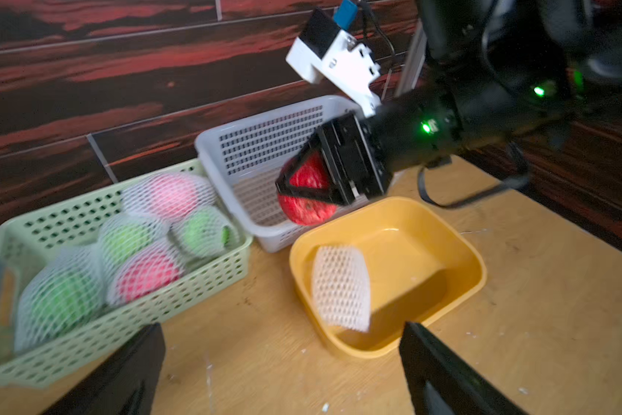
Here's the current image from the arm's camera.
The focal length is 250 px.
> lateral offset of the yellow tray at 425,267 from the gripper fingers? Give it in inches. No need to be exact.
Should be 9 in to the right.
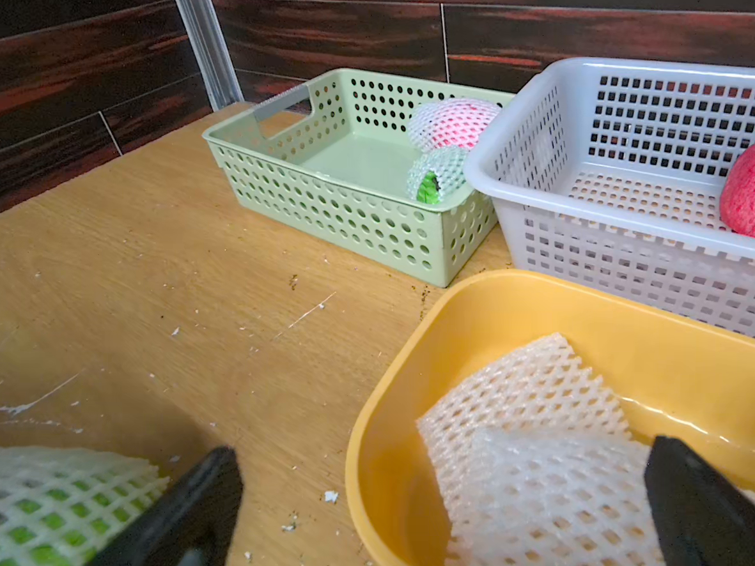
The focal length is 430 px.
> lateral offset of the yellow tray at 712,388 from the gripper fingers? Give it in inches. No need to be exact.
Should be 6 in to the right.
